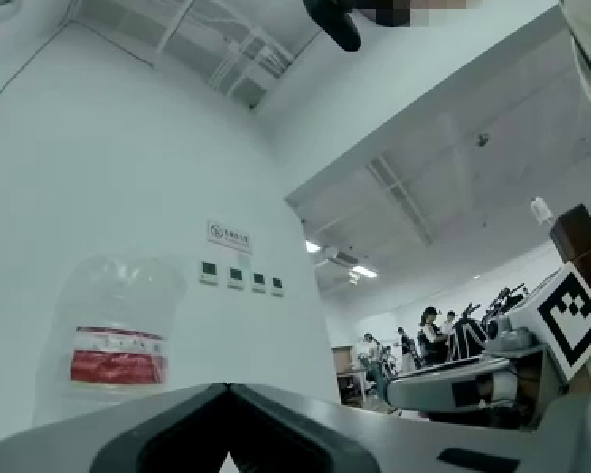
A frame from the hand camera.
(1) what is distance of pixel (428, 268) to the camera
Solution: 526.9 centimetres
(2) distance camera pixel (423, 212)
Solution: 453.9 centimetres
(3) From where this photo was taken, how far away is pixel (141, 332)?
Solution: 37.3 centimetres
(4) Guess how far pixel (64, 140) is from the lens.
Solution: 61.0 centimetres
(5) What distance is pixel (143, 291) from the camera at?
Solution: 41.5 centimetres
